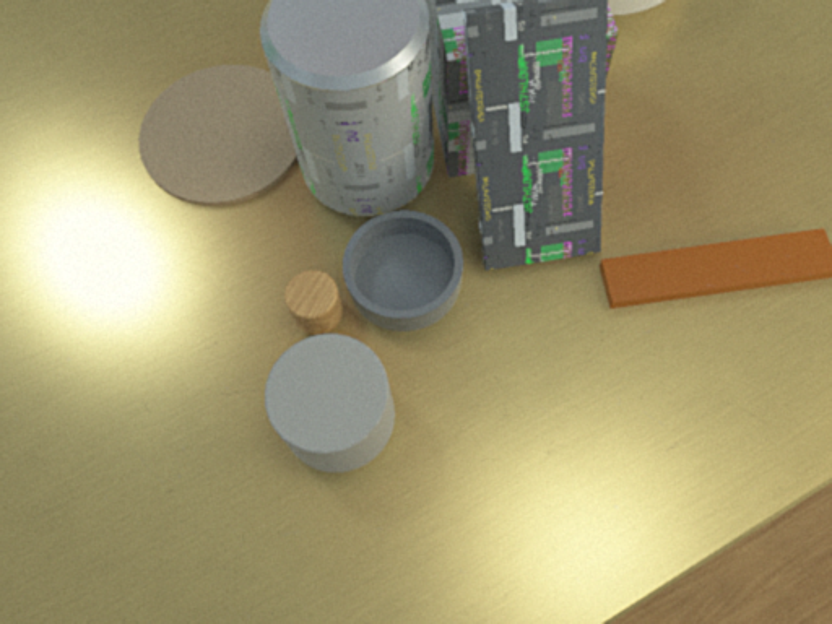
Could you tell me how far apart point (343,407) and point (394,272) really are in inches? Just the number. 3.7
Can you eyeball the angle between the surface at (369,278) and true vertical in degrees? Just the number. 90
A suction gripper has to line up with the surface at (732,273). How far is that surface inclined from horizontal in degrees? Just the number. 0
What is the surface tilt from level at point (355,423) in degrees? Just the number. 0
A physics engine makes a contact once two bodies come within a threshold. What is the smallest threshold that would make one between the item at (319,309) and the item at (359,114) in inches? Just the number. 1.7
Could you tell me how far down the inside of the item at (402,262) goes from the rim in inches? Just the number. 0.6
